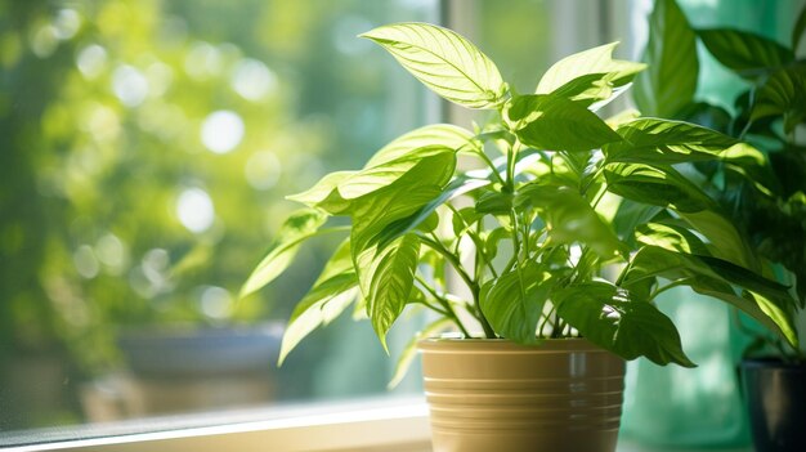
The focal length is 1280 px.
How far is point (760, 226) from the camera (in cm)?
102.5
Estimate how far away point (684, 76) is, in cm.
108.2
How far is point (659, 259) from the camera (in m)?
0.866
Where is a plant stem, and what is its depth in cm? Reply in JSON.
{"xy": [465, 278], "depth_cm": 91.7}
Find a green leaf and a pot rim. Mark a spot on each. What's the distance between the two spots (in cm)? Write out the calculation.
Green leaf: pixel (712, 282), depth ~ 85.8 cm
Pot rim: pixel (505, 344), depth ~ 86.4 cm
Gap across the image ~ 14.5 cm
Depth gap = 86.4 - 85.8 = 0.6 cm
Straight-line distance = sqrt(gap across the image**2 + depth gap**2) = sqrt(14.5**2 + 0.6**2) = 14.5 cm
